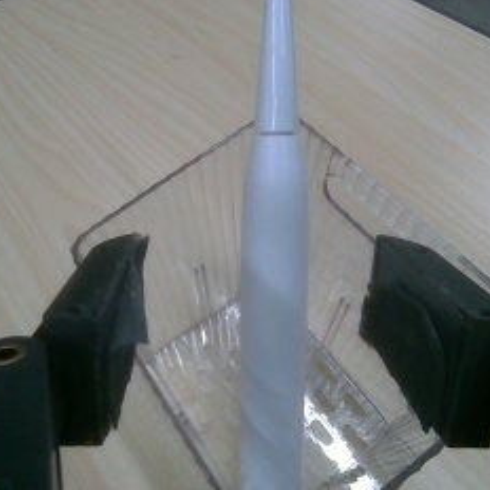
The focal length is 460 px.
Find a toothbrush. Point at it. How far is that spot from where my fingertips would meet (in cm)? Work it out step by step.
Where the fingertips would meet: pixel (250, 271), depth ≈ 11.2 cm
Toothbrush: pixel (275, 189), depth ≈ 15.0 cm
Ahead = object depth − fingertip depth = 15.0 − 11.2 = 3.8 cm
Right of the fingertips ≈ 1.1 cm
Down from the fingertips ≈ -2.4 cm
Total distance = √(ahead² + right² + down²) = √(3.8² + 1.1² + (-2.4)²) = 4.6 cm
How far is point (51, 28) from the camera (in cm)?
40.3
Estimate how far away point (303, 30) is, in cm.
38.7
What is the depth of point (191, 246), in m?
0.192
